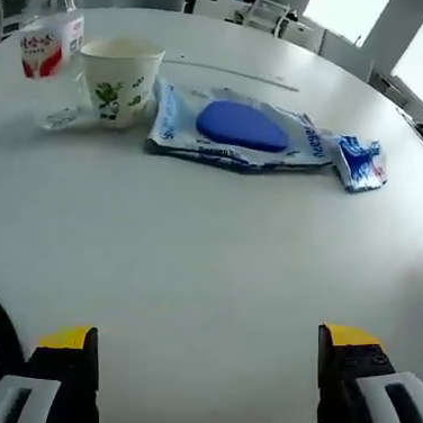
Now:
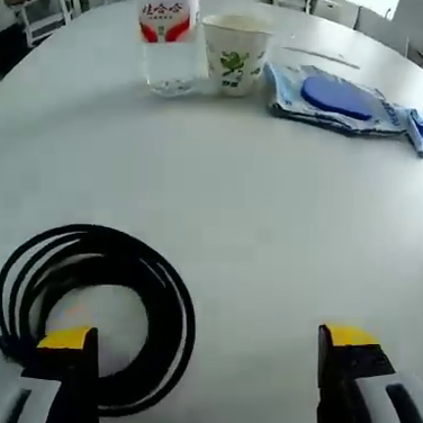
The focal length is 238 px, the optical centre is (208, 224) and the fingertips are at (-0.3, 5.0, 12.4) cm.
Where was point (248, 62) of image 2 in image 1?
[122, 92]
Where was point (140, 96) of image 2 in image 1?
[30, 128]
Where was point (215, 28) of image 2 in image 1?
[89, 57]
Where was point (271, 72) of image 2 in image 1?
[161, 100]
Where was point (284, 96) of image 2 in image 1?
[165, 128]
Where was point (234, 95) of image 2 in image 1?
[114, 127]
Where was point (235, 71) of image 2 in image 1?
[110, 103]
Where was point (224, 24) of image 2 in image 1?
[99, 52]
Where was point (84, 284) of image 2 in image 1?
out of view
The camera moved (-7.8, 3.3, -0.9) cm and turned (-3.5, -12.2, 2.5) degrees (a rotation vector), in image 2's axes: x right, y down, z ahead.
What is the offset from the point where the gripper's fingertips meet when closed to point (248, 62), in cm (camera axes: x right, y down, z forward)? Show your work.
In image 1: (122, 92)
Lens distortion: too large to triangulate
Estimated depth ≈ 18.4 cm
Right of the camera ≈ 3.8 cm
Down from the camera ≈ -15.3 cm
From the fingertips = (right, down, depth) − fingertips = (3.8, -15.3, 18.4) − (-0.3, 5.0, 12.4) = (4.1, -20.3, 6.0) cm
Would the fingertips close on that exact spot? no
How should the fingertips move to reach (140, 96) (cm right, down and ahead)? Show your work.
In image 1: (30, 128)
Lens distortion: too large to triangulate
Estimated depth ≈ 22.0 cm
Right of the camera ≈ -7.3 cm
Down from the camera ≈ -13.7 cm
From the fingertips = (right, down, depth) − fingertips = (-7.3, -13.7, 22.0) − (-0.3, 5.0, 12.4) = (-7.0, -18.7, 9.6) cm
Would the fingertips close on that exact spot? no
